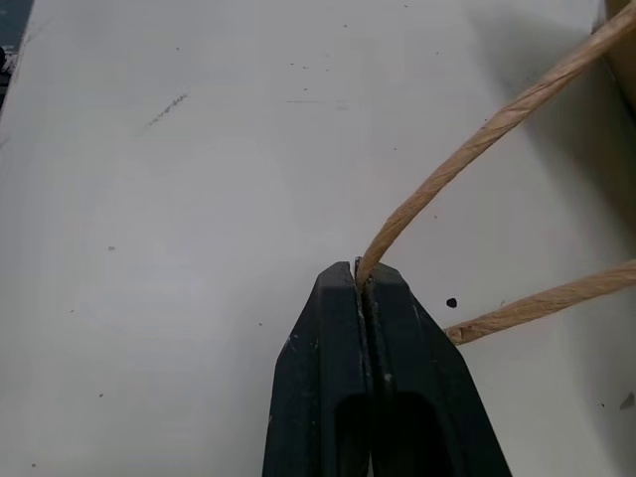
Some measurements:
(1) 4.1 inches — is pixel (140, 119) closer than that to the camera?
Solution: No.
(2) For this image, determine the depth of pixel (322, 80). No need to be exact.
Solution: 6 inches.
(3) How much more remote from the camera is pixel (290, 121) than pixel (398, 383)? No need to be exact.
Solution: 3 inches.
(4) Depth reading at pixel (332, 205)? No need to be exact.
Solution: 5 inches.
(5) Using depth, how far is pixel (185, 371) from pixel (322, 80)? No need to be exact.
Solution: 4 inches.
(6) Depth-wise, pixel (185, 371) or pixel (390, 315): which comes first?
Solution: Pixel (390, 315).
